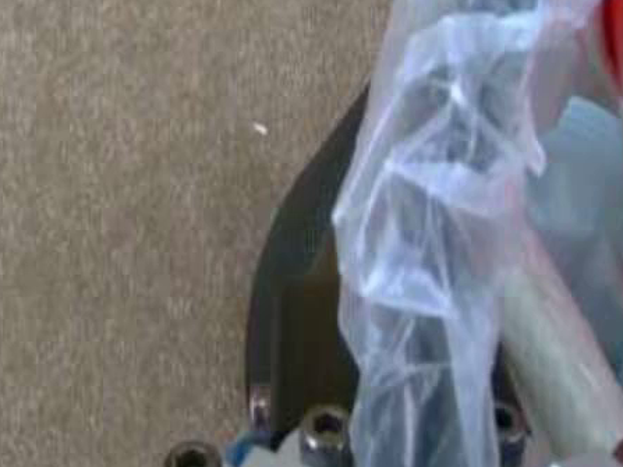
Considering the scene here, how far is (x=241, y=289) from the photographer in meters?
0.390

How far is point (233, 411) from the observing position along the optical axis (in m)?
0.373

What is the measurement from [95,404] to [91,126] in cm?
12.0

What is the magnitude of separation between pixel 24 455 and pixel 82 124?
14.2 cm

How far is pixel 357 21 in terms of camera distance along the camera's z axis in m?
0.447

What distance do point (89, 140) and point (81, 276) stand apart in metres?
0.061

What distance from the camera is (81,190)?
0.383 metres

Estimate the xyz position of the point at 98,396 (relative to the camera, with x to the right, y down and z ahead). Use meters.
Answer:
(-0.115, 0.066, 0.361)

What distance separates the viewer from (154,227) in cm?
38.7

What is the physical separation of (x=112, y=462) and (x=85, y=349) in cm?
4.8

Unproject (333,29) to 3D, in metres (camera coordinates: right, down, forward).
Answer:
(0.014, -0.098, 0.442)

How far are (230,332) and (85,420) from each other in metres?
0.086

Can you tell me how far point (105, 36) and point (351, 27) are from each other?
0.155m

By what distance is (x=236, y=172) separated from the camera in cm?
40.5

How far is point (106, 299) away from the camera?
0.373 meters

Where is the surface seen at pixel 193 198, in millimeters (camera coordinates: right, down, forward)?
(-69, -15, 395)

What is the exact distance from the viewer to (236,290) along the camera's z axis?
0.390 metres

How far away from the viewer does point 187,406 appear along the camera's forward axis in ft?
1.214
